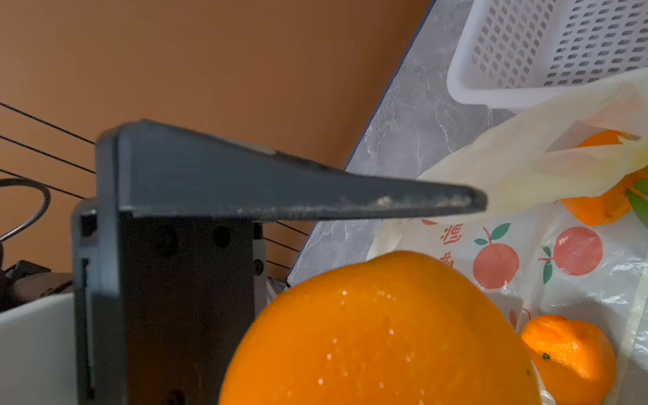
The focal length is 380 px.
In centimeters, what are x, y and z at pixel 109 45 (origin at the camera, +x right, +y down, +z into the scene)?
(-26.6, -18.0, 54.7)

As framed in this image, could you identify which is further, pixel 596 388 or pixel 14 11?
pixel 14 11

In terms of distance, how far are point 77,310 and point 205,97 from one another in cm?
52.4

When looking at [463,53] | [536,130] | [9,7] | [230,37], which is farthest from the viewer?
[230,37]

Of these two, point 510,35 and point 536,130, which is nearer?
point 536,130

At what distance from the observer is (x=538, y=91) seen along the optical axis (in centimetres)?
31.1

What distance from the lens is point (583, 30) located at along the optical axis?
1.351 ft

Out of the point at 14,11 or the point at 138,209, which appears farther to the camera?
the point at 14,11

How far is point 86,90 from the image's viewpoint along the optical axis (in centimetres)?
55.2

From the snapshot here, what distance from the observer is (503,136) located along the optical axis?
0.180 metres

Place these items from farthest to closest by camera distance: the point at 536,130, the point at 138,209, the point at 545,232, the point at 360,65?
the point at 360,65, the point at 545,232, the point at 536,130, the point at 138,209

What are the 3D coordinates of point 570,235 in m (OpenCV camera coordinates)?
(0.236, 0.029, 0.337)

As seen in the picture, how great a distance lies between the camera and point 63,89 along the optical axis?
54.2cm

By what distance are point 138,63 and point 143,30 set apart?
39 mm

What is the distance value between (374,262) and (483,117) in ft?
1.516

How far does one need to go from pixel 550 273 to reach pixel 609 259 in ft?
0.167

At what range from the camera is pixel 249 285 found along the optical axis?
137mm

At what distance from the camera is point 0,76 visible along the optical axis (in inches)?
20.31

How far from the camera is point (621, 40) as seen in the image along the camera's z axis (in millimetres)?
372

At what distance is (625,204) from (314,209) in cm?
32.5

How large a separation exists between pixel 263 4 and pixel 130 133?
55.3 cm

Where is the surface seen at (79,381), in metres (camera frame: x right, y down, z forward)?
(-0.072, 0.050, 0.119)

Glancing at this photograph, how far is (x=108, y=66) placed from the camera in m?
0.553
